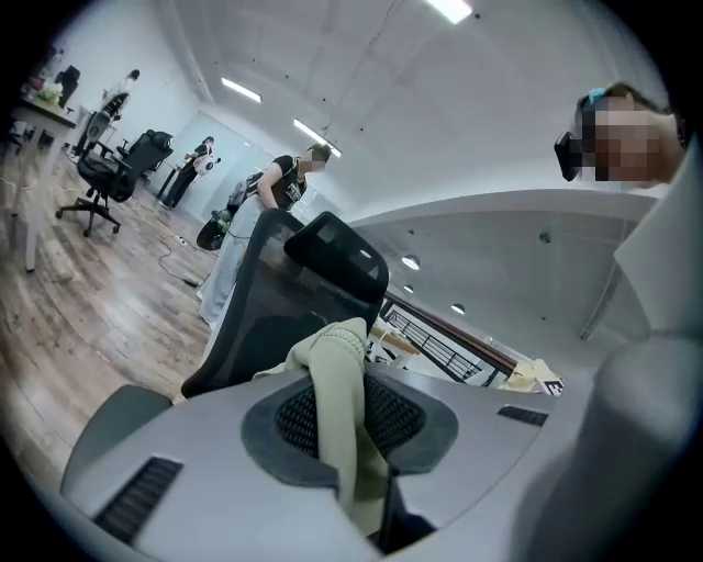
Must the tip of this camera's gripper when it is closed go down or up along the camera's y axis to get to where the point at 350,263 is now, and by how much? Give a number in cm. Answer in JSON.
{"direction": "up", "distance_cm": 10.6}

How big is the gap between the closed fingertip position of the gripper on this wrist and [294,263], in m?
0.367

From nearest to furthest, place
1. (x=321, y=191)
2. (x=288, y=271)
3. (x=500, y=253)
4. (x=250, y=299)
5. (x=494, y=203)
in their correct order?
1. (x=250, y=299)
2. (x=288, y=271)
3. (x=494, y=203)
4. (x=500, y=253)
5. (x=321, y=191)

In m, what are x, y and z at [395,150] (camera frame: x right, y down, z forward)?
(0.954, -2.647, 2.774)

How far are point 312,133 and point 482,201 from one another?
3.204m

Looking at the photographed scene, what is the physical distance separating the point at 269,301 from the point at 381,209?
2.980 metres

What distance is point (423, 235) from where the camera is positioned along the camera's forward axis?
13.670 ft

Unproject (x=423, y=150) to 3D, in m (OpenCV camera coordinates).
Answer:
(1.350, -2.368, 2.389)

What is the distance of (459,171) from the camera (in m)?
1.563

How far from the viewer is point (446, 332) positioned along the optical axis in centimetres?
88.6

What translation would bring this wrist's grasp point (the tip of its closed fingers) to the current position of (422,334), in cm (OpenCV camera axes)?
(321.5, 227.3, 661.9)

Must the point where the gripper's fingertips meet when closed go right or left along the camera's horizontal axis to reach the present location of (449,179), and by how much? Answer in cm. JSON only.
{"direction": "right", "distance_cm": 121.7}

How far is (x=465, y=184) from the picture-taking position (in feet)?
4.449

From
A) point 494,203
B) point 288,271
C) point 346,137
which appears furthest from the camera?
point 346,137

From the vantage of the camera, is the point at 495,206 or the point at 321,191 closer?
the point at 495,206

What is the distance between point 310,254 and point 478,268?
4.552 meters

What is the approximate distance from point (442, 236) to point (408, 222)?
99.4cm

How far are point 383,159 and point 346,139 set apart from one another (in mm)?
1078

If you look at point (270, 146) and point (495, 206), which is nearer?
point (495, 206)

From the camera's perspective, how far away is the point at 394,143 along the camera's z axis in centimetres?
263.5

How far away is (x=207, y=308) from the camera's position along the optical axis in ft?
3.138

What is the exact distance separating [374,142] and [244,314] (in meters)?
4.067

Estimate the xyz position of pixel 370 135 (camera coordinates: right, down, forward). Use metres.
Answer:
(0.461, -3.076, 2.802)

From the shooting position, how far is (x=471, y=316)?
5.484m

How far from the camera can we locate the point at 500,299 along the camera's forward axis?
11.851ft

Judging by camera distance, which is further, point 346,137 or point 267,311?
point 346,137

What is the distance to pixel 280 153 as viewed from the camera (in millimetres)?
3360
